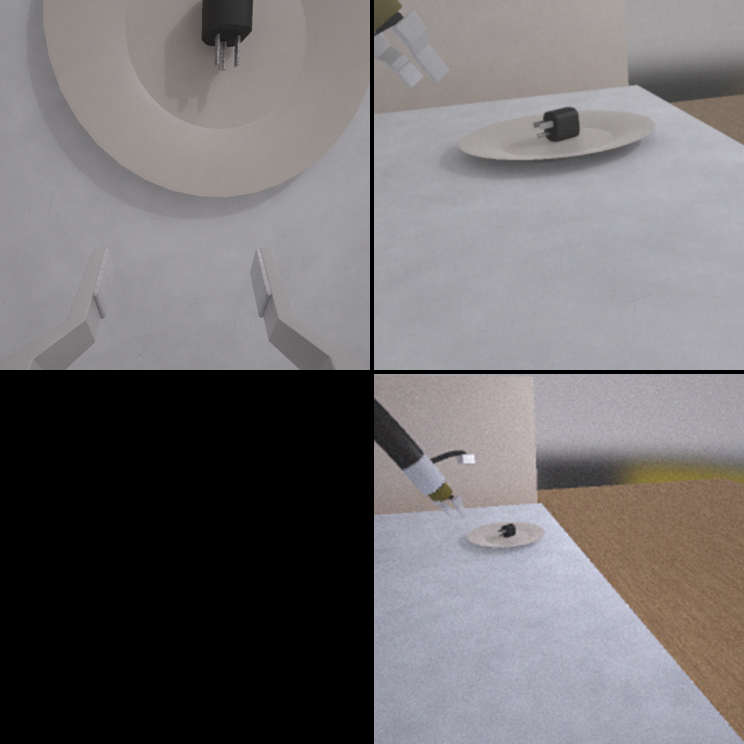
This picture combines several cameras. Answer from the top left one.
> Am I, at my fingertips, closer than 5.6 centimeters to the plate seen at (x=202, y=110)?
No.
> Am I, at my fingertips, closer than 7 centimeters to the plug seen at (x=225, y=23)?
No.
